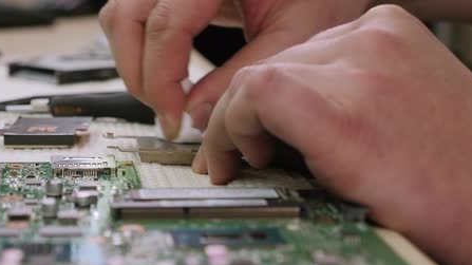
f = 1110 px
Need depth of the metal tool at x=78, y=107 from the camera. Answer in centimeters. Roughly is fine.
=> Around 61 centimeters.
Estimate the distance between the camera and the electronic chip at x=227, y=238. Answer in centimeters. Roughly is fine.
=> That's 40 centimeters.
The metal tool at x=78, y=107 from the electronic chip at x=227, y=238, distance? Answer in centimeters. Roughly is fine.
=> About 23 centimeters apart.
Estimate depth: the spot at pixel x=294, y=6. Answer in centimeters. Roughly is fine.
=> Estimated at 56 centimeters.
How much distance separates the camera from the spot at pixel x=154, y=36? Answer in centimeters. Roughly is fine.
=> Maybe 54 centimeters.
